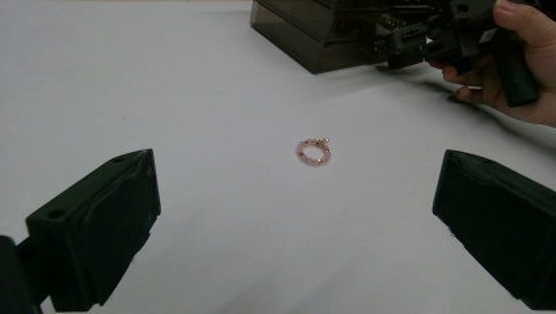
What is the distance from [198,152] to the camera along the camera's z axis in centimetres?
19.4

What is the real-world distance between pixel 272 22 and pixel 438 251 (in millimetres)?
296

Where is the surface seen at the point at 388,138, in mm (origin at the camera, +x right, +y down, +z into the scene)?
(101, -18, 259)

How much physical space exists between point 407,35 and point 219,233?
299 millimetres

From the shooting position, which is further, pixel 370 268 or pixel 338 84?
pixel 338 84

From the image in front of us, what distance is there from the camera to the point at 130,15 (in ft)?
1.064

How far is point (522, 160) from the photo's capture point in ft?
0.935

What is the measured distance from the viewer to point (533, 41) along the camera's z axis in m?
0.265

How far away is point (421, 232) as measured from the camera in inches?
7.36

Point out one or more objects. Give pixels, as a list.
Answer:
- small pink bead ring (314, 152)

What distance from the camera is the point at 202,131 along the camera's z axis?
8.24 inches

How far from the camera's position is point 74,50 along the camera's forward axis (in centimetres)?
24.8

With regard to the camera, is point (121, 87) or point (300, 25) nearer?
point (121, 87)

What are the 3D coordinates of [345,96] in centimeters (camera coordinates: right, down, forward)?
(7.0, -6.4, 29.7)

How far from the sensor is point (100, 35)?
0.275 meters

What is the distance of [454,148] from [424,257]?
14.4 centimetres

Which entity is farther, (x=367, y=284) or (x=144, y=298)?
(x=367, y=284)

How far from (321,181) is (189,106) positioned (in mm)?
120
